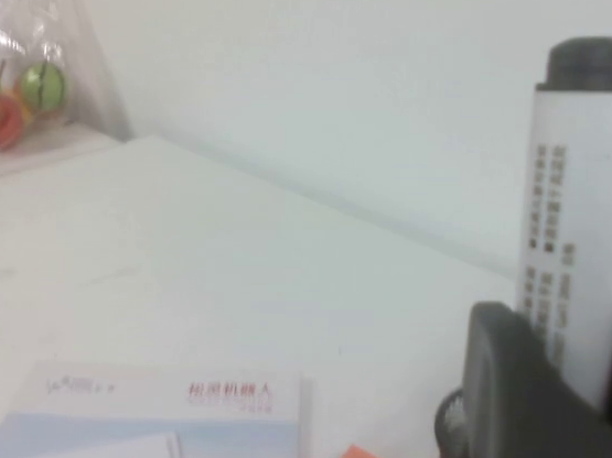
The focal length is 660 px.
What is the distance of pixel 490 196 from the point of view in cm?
70.9

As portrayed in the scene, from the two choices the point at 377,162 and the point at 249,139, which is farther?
the point at 249,139

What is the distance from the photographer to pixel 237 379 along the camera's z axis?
0.541 m

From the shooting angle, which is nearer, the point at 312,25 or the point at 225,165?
the point at 312,25

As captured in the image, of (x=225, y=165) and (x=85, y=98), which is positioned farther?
(x=85, y=98)

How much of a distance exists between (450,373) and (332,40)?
39.7cm

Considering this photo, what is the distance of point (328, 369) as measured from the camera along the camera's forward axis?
0.559 metres

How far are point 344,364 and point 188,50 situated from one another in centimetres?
54.9

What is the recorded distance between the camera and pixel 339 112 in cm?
79.3

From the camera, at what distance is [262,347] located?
582 mm

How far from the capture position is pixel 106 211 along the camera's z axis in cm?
82.3

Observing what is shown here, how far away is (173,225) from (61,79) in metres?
0.450

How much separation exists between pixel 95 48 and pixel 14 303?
58.0 centimetres

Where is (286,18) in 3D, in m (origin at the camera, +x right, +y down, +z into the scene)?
(-0.023, -0.248, 0.785)

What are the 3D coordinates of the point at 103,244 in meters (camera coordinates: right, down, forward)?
(-0.227, 0.018, 0.743)

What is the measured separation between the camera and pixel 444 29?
2.168 ft

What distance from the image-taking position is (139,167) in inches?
37.71

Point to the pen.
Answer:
[577, 233]
